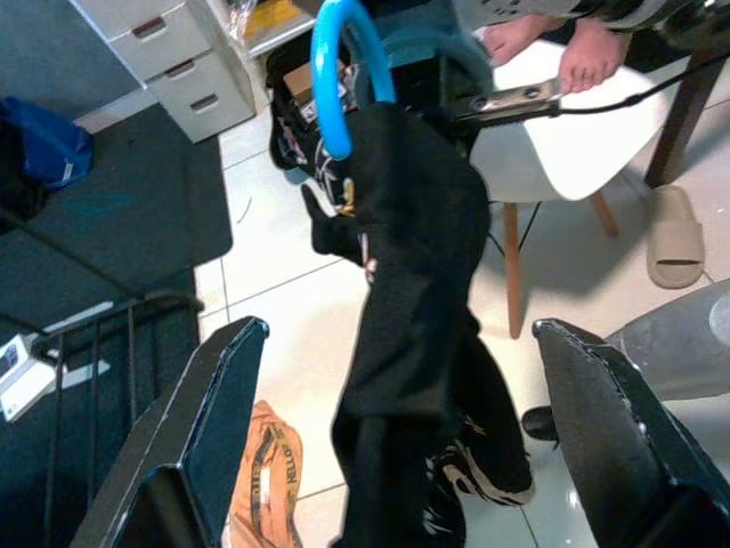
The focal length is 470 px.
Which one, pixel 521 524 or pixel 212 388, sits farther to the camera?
pixel 521 524

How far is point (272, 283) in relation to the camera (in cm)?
127.8

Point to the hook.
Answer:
(326, 71)

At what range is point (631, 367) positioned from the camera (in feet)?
0.269

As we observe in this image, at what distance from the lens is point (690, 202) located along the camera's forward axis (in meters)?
1.056

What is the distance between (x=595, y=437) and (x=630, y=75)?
2.838 feet

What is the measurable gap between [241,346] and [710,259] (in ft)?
3.881

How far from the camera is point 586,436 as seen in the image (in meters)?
0.087

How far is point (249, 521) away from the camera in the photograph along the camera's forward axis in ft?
3.096

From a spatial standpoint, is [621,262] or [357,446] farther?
[621,262]

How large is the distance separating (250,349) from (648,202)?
1.246 metres

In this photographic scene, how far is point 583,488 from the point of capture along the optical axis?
8.8cm

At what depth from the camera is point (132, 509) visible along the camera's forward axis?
0.201 feet

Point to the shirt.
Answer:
[416,344]

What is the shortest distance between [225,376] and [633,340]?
0.494 metres

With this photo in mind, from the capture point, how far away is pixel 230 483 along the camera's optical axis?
82 mm

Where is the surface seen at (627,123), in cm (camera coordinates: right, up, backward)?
(39.7, 22.5, -69.4)

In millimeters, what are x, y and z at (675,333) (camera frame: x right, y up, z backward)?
(280, -56, -414)
